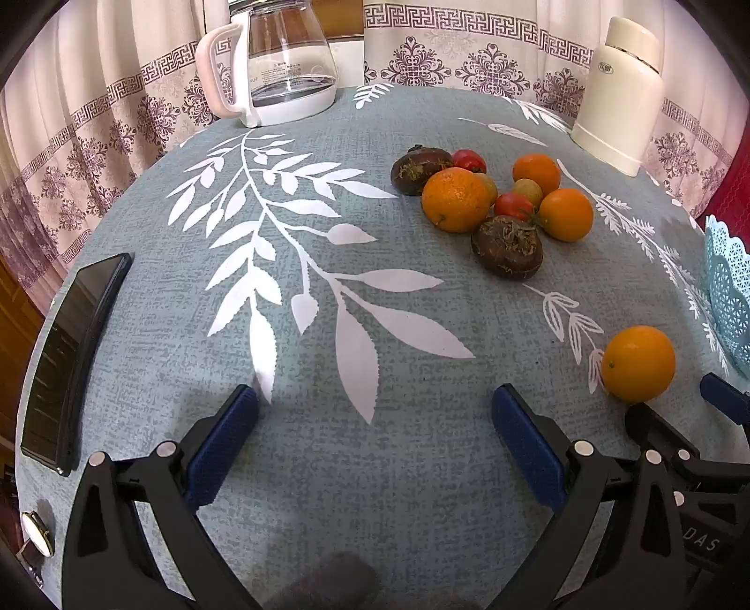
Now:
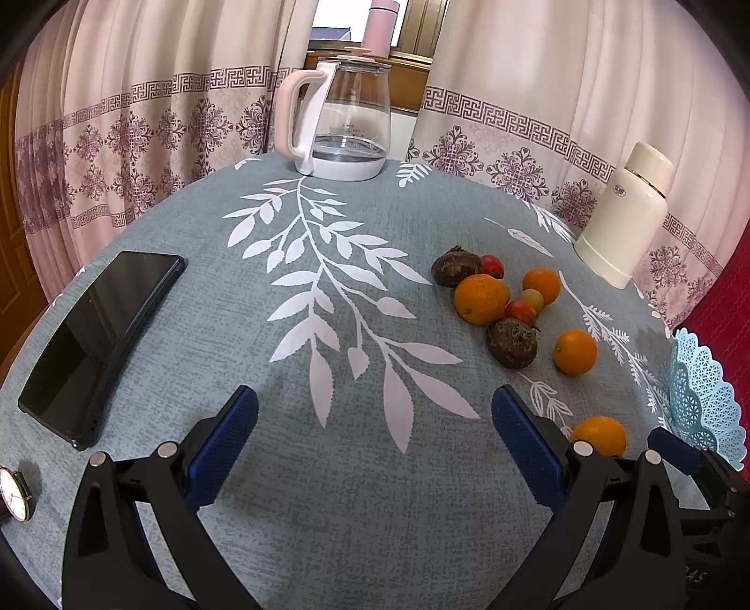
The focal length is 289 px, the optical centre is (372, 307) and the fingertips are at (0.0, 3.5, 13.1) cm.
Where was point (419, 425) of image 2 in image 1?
[387, 381]
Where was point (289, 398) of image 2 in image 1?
[230, 375]
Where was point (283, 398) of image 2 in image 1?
[223, 376]
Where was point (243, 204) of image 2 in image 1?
[185, 177]
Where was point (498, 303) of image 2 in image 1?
[478, 200]
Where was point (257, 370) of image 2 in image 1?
[194, 350]
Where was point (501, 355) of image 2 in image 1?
[494, 265]
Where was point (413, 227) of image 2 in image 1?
[370, 143]
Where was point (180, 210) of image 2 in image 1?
[127, 207]
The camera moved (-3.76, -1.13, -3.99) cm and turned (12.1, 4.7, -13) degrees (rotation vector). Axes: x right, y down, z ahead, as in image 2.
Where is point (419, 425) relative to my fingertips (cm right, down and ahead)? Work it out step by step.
In image 1: (387, 381)
Lens distortion: small
Without the rotation = (387, 381) rotated by (-12.1, -4.7, 13) degrees = (338, 449)
Parallax in x = 338 - 419 = -81 px
Pixels from centre = 338 - 372 = -34 px
Depth = (focal length * move right - pixels from centre * move ahead) / parallax = (289 * (-3.76) - (-34) * (-3.99)) / (-81) = (-1086.64 - 135.66) / (-81) = -1222.3 / (-81) = 15.1 cm
Right of the camera ≈ 2.7 cm
Down from the camera ≈ 6.7 cm
Offset = (right, down, depth) - fingertips = (2.7, 6.7, 15.1) - (0.0, 3.5, 13.1) = (2.7, 3.2, 2.0) cm
Is that point where the fingertips would close? no
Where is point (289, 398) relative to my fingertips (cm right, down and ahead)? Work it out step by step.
In image 1: (230, 375)
Lens distortion: too large to triangulate
Depth ≈ 14.2 cm
Right of the camera ≈ -4.3 cm
Down from the camera ≈ 4.8 cm
Offset = (right, down, depth) - fingertips = (-4.3, 4.8, 14.2) - (0.0, 3.5, 13.1) = (-4.3, 1.3, 1.1) cm
Is that point where the fingertips would close? maybe
